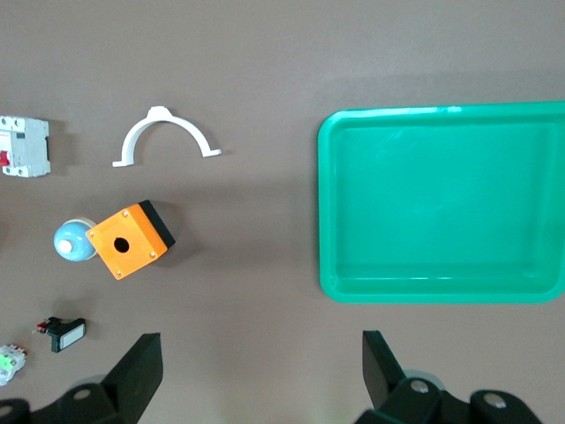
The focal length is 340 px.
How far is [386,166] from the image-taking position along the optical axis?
1.515ft

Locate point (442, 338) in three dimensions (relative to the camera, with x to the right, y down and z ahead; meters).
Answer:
(0.241, 0.191, 0.516)

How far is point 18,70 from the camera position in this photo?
47.0cm

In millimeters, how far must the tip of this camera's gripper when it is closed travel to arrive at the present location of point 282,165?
334

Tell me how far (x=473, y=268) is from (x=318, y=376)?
292mm

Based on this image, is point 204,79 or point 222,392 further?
point 222,392

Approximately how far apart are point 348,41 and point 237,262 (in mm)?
338

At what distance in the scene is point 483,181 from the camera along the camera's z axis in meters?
0.456

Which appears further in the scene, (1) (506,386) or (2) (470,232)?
(1) (506,386)

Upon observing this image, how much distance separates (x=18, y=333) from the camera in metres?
0.572

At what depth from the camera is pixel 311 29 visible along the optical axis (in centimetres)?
43.0

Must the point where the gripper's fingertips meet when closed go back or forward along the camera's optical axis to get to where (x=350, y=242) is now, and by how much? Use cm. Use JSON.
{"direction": "forward", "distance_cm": 32.7}

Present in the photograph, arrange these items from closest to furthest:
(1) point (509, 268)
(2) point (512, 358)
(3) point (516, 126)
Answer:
(3) point (516, 126) → (1) point (509, 268) → (2) point (512, 358)

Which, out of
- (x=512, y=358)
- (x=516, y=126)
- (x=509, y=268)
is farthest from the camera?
(x=512, y=358)

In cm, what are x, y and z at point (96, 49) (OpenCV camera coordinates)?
(-25.3, -22.1, 45.5)

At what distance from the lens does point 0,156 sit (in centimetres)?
43.1

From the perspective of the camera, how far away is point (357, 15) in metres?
0.422

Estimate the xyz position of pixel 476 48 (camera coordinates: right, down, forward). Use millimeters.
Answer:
(238, -205, 421)

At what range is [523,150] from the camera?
17.41 inches

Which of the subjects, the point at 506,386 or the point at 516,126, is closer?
the point at 516,126

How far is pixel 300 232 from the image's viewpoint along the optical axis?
493 millimetres

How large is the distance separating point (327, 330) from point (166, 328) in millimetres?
258

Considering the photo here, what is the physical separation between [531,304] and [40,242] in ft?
2.449

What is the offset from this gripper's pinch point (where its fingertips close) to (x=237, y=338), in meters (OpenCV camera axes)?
(-0.063, 0.140, 0.379)

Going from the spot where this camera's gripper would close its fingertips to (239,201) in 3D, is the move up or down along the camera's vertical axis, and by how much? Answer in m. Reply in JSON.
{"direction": "up", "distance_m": 0.076}

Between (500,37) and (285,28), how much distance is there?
26.6 centimetres

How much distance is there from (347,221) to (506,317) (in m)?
0.279
